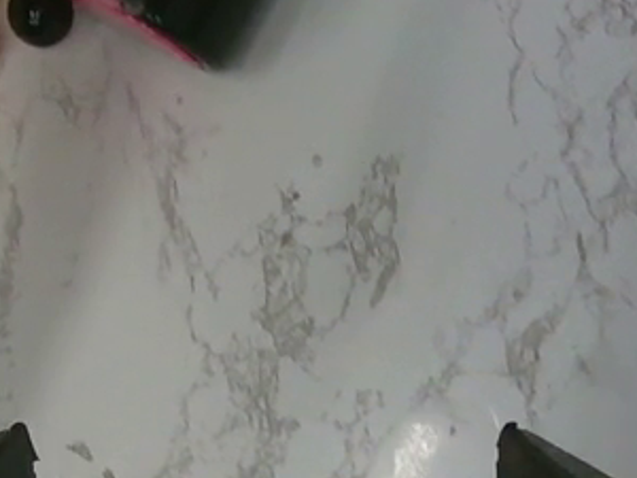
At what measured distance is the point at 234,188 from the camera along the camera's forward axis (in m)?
0.372

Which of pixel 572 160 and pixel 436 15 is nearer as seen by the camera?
pixel 572 160

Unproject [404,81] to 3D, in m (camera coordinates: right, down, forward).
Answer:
(0.035, -0.063, 0.351)

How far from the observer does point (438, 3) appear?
35.3 cm

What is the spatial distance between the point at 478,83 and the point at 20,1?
21.1cm

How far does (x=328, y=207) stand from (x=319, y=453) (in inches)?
4.01

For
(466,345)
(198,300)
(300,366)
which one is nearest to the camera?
(466,345)

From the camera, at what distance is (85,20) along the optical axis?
16.88 inches

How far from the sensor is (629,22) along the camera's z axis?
320 millimetres

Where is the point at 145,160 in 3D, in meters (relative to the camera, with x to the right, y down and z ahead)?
(-0.082, -0.037, 0.395)

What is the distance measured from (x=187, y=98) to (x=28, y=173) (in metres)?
0.097

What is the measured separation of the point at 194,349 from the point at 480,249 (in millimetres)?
131

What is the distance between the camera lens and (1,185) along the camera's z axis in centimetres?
42.9

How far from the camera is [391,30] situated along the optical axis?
0.358 meters

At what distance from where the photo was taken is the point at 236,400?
0.349 meters

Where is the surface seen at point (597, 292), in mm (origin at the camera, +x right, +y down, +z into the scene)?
(99, 19, 302)

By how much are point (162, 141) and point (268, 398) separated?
133mm

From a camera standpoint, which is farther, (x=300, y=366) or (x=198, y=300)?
(x=198, y=300)

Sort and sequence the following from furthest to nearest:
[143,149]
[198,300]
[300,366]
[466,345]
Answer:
[143,149] > [198,300] > [300,366] > [466,345]

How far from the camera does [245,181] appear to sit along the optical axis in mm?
370

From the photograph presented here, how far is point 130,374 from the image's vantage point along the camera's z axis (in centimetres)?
37.3

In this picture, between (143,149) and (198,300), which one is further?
(143,149)

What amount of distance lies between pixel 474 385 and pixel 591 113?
109 millimetres
